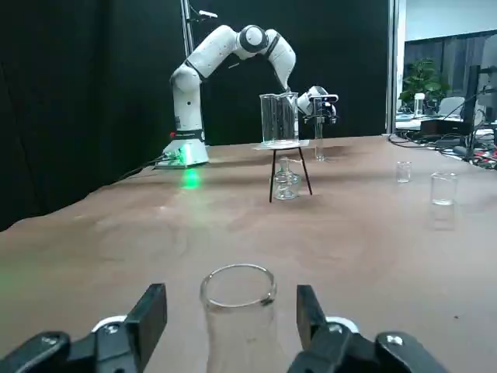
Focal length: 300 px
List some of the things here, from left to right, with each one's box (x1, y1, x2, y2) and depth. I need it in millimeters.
- clear glass cylinder: [200, 264, 289, 373], 142 mm
- clear glass cylinder: [259, 92, 299, 146], 690 mm
- clear glass flask: [273, 157, 301, 200], 733 mm
- clear glass cylinder: [396, 162, 412, 183], 813 mm
- clear glass cylinder: [431, 173, 457, 206], 615 mm

